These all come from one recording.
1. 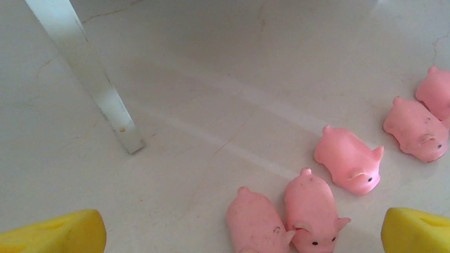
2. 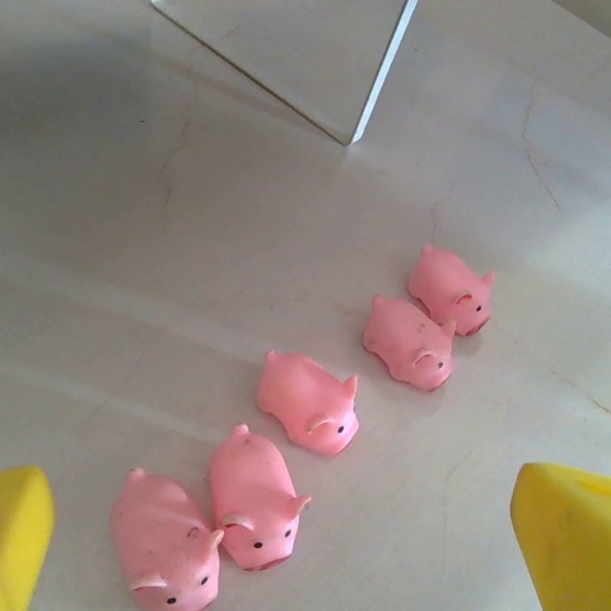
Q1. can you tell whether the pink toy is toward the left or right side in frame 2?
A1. left

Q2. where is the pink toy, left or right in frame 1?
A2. right

